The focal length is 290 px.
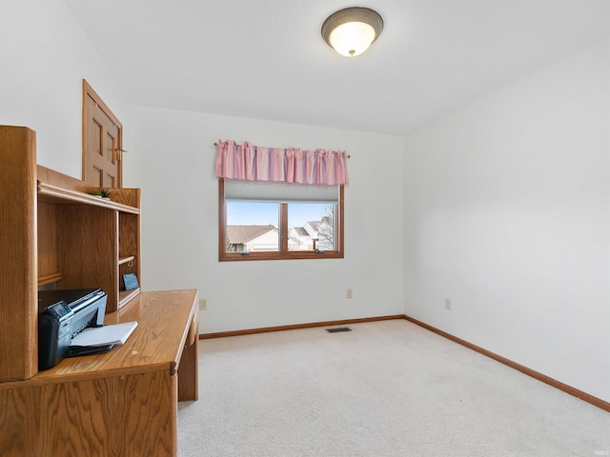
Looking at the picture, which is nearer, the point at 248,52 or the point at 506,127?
the point at 248,52

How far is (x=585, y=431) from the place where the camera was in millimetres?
1728

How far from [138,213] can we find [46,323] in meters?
1.24

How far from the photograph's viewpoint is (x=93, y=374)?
34.1 inches

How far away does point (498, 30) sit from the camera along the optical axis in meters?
1.88

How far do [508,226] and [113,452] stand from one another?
3049 mm

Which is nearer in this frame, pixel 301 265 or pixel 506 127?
pixel 506 127

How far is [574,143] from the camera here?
2.13 metres

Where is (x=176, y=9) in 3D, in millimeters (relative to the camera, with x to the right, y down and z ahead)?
(-768, -1310, 1729)

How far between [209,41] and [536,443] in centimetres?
322

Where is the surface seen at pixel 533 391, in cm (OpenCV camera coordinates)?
(171, 122, 216)

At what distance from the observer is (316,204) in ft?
12.1

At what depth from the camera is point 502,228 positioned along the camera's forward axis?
2.65 meters

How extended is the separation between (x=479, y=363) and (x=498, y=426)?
944mm

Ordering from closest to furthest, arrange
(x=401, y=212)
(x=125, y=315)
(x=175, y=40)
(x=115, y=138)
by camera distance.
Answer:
1. (x=125, y=315)
2. (x=175, y=40)
3. (x=115, y=138)
4. (x=401, y=212)

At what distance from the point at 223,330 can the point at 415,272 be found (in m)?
2.49

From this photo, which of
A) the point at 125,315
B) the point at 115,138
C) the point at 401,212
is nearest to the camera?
the point at 125,315

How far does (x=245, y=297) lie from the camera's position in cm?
335

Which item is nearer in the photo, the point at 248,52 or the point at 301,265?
the point at 248,52

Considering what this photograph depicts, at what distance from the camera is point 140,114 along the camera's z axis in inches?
119

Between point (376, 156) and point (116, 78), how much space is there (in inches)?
117

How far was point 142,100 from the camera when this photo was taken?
9.53ft

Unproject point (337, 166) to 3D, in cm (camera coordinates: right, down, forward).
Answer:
(41, -79, 364)
